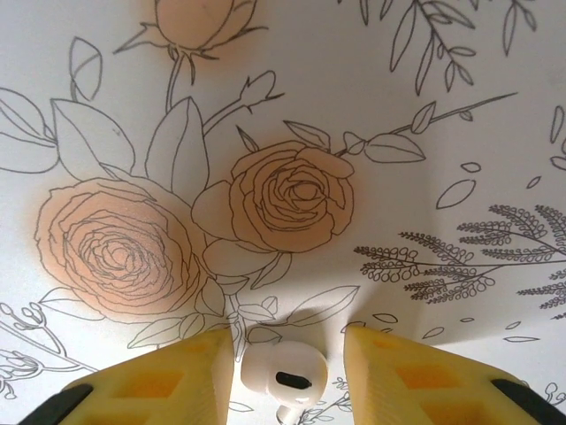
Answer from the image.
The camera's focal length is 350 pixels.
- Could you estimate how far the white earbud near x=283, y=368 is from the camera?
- Close to 0.081 m.
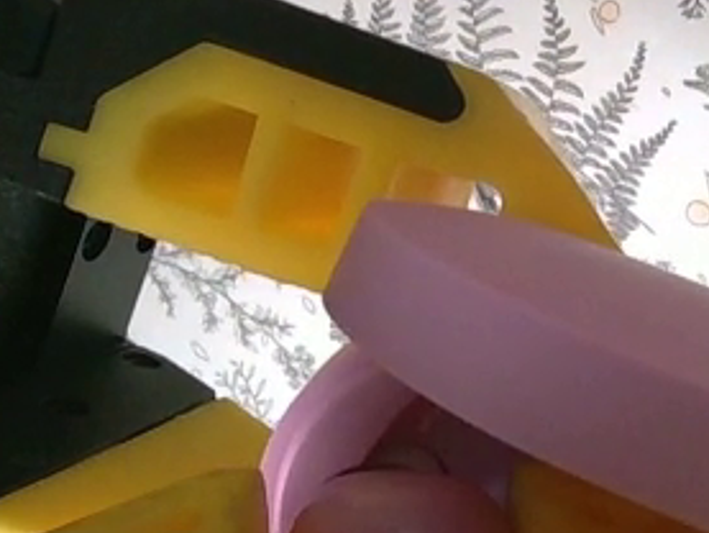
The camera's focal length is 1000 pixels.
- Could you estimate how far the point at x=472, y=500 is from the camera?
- Close to 0.090 m.
